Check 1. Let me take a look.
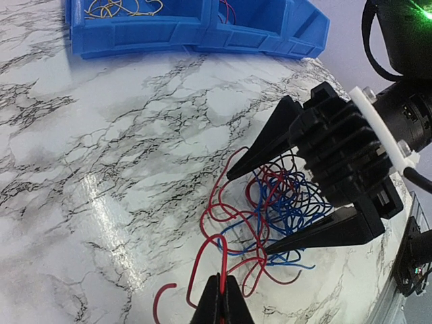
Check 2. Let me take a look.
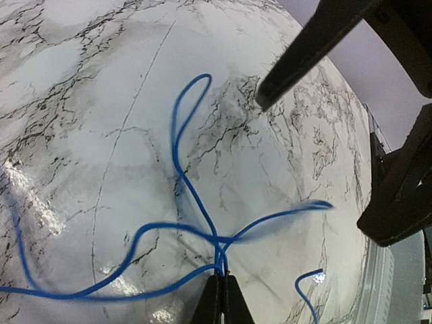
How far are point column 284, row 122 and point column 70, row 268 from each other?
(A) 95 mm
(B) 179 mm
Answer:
B
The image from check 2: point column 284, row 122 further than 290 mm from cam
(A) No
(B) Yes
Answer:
A
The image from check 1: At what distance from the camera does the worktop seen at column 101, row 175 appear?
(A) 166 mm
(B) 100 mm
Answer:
A
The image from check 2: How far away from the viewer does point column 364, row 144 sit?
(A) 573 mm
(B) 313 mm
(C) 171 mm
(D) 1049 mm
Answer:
B
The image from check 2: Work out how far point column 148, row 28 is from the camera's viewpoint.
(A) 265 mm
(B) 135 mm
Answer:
B
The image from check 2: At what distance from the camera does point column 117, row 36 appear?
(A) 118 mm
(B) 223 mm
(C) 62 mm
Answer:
A
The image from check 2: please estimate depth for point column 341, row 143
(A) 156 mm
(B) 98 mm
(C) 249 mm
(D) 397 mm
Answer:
C
